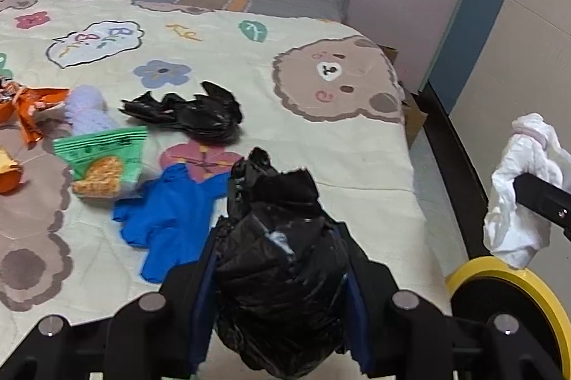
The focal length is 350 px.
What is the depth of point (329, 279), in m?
0.094
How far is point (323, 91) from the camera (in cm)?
45.5
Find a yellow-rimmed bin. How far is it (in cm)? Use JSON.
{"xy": [535, 303], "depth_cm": 34.9}
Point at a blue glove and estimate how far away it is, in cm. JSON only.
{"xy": [170, 219], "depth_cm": 24.1}
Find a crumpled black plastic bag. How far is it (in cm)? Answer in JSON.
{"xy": [277, 270], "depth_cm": 9.0}
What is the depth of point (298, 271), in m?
0.090
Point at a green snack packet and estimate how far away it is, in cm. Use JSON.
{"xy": [103, 163], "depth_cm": 23.7}
